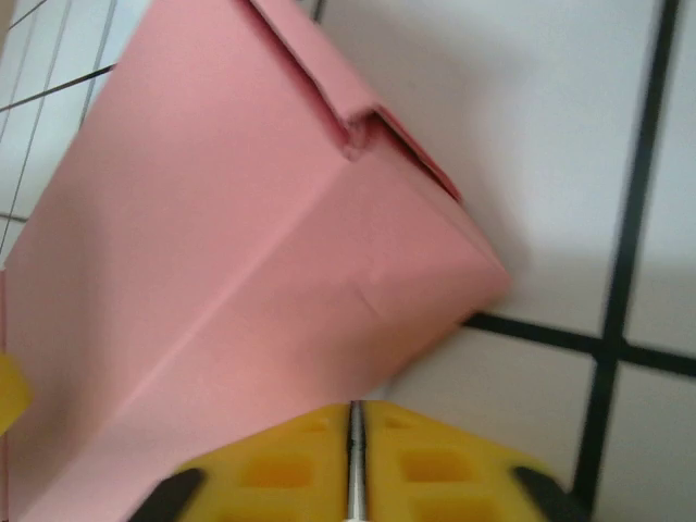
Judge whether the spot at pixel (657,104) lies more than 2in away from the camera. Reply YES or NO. YES.
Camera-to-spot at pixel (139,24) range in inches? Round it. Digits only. 5
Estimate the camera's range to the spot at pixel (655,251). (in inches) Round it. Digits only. 3
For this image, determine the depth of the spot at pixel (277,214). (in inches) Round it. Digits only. 3
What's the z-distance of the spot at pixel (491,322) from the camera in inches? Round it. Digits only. 4
